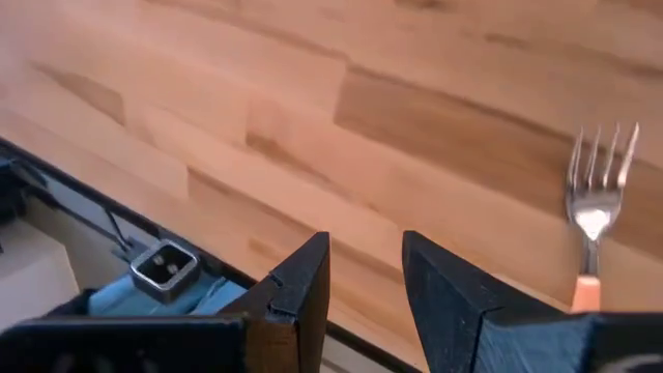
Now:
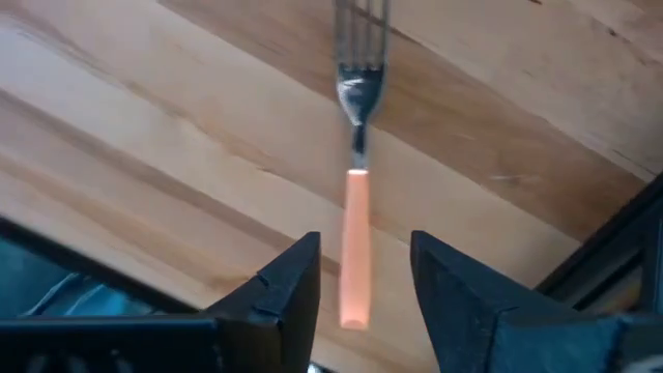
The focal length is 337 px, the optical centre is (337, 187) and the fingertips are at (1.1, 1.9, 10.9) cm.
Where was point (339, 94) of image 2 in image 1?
[568, 214]
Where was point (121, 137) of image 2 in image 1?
[362, 242]
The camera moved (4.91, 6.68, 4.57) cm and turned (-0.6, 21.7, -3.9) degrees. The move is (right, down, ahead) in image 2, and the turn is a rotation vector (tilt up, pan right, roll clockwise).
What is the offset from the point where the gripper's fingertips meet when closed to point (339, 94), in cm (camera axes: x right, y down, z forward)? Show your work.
In image 1: (568, 214)
Lens distortion: small
Corrected for the turn = (568, 214) rotated by (0.6, -21.7, 3.9) degrees = (411, 216)
Disparity in y = 216 - 94 = 122 px
Pixels from centre = 216 - 187 = 29 px
Depth = (focal length · move down - pixels from centre · move ahead) / disparity = (337 · 6.68 - 29 · 4.57) / 122 = (2251.16 - 132.53) / 122 = 2118.63 / 122 = 17.4 cm
Right of the camera = (x - centre x) · depth / focal length = (339 - 337) · 17.4 / 337 = 0.1 cm
Down from the camera = (y - centre y) · depth / focal length = (94 - 187) · 17.4 / 337 = -4.8 cm
From the fingertips = (right, down, depth) - fingertips = (0.1, -4.8, 17.4) - (1.1, 1.9, 10.9) = (-1.0, -6.7, 6.5) cm
Between the fingers? no
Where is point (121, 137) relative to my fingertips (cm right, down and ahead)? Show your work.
In image 1: (362, 242)
Lens distortion: small
Corrected for the turn = (362, 242) rotated by (0.6, -21.7, 3.9) degrees = (227, 238)
Disparity in x = 227 - 121 = 106 px
Pixels from centre = 227 - 337 = -110 px
Depth = (focal length · move right - pixels from centre · move ahead) / disparity = (337 · 4.91 - (-110) · 4.57) / 106 = (1654.67 - (-502.7)) / 106 = 2157.37 / 106 = 20.4 cm
Right of the camera ≈ -13.3 cm
Down from the camera ≈ -3.1 cm
From the fingertips = (right, down, depth) - fingertips = (-13.3, -3.1, 20.4) - (1.1, 1.9, 10.9) = (-14.4, -5.0, 9.5) cm
Between the fingers? no
